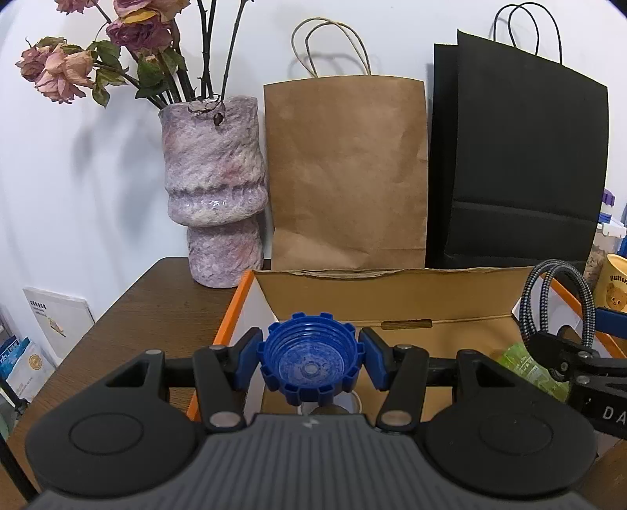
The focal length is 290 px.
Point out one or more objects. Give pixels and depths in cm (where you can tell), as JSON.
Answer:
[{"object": "cable", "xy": [544, 298]}, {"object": "brown paper bag", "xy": [344, 173], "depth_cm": 34.1}, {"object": "purple vase", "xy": [215, 188], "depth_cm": 30.8}, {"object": "blue notched bottle cap", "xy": [312, 359], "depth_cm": 14.1}, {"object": "open cardboard box", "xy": [392, 290], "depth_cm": 28.8}, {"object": "wooden table", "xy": [156, 306], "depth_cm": 34.3}]

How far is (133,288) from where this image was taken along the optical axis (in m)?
0.380

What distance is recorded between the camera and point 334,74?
0.341m

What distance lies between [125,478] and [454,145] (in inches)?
13.64

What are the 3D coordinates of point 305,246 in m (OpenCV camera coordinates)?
(-0.009, -0.020, 0.390)

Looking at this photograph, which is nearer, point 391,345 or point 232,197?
point 391,345

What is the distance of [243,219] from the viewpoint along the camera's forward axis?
0.338 metres

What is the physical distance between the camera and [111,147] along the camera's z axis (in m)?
0.419

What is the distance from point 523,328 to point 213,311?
1.047 ft

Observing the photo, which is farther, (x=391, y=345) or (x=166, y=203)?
(x=166, y=203)

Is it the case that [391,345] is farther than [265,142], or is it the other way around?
[265,142]

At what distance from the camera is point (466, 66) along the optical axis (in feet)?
0.748

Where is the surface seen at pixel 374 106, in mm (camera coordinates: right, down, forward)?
(74, -183, 307)

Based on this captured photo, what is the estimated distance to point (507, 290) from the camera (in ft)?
0.933

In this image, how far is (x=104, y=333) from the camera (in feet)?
0.952

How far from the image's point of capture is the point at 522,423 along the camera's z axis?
4.7cm

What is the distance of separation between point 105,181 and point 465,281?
24.35 inches

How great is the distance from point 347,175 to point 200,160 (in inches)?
6.80
